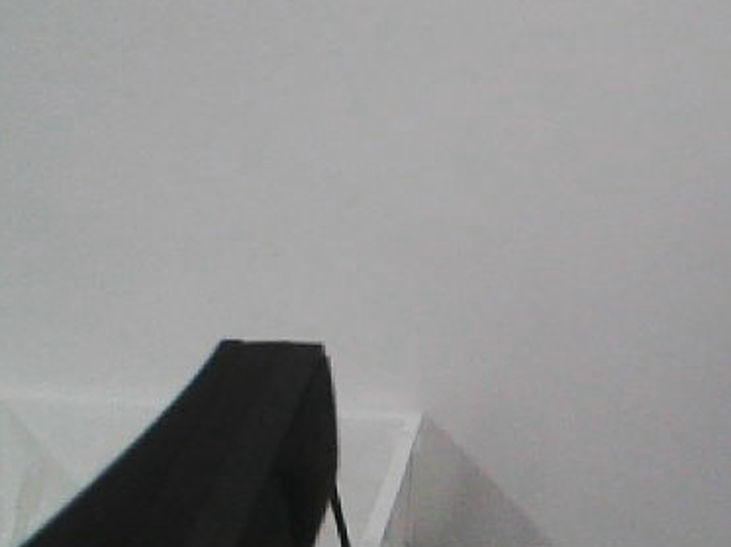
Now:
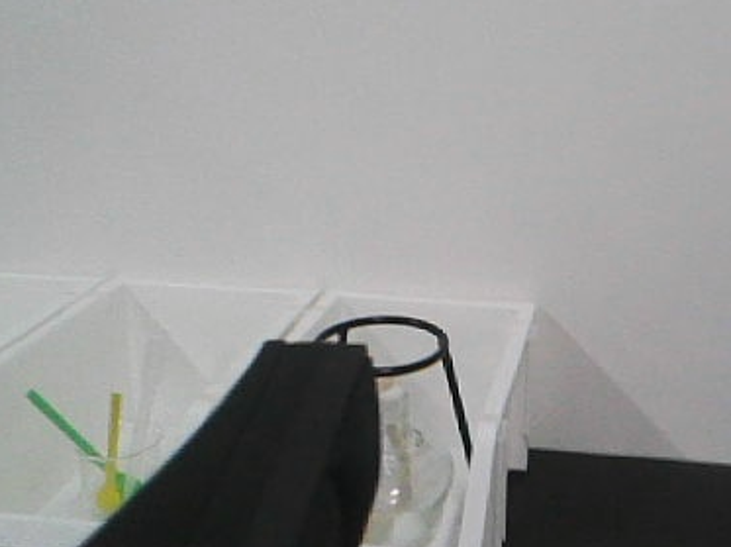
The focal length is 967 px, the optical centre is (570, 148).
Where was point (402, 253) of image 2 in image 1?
hidden
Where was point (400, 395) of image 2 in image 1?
hidden
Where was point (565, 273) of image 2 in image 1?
[455, 382]
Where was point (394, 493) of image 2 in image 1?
out of view
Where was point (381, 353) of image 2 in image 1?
hidden
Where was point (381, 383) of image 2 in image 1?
hidden
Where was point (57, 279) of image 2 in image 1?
out of view
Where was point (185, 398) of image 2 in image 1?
hidden
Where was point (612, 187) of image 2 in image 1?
[504, 301]
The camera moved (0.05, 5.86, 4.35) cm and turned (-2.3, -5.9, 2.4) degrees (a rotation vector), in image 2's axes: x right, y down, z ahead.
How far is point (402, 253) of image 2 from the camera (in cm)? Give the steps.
In image 1: hidden, so can't triangulate
Estimated depth ≈ 70.5 cm
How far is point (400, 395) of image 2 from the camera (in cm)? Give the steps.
In image 1: hidden, so can't triangulate
Estimated depth ≈ 58.1 cm
